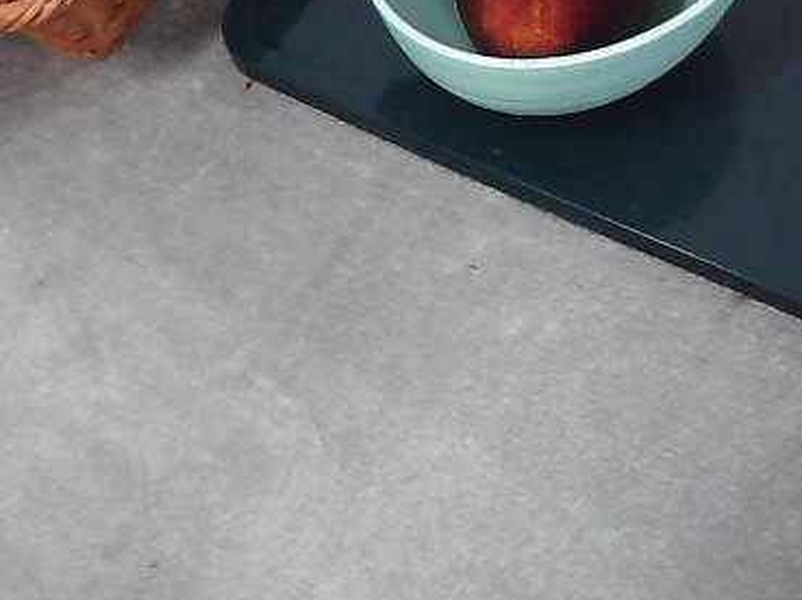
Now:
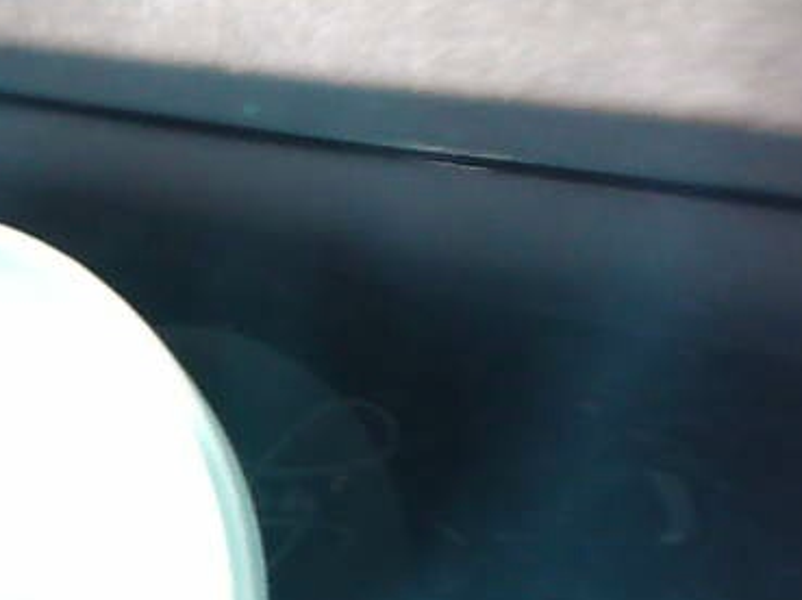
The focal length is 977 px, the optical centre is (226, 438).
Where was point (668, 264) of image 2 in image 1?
out of view
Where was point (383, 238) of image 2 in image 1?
out of view
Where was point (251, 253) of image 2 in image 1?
out of view
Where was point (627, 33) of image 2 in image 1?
out of view
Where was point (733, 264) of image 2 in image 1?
out of view
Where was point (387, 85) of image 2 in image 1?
out of view
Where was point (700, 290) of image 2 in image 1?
out of view
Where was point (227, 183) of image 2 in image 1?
out of view
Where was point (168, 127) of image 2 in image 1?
out of view
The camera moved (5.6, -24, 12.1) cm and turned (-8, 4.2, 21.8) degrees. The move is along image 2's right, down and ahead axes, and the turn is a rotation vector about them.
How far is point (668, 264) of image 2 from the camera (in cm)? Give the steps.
In image 1: out of view, so can't triangulate
Estimated depth: about 16.3 cm
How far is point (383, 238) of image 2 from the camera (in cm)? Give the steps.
In image 1: out of view, so can't triangulate
Estimated depth: about 17.8 cm
